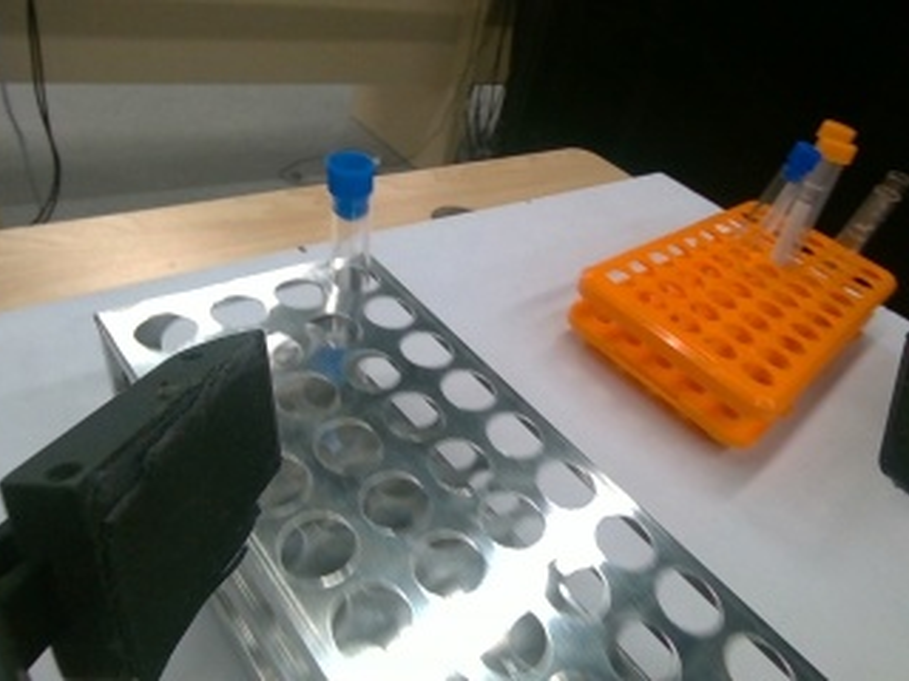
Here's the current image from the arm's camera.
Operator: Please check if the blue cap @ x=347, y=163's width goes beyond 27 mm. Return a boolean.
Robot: false
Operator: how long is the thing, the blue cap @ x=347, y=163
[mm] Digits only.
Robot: 22
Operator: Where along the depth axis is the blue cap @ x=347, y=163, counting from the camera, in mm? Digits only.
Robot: 209
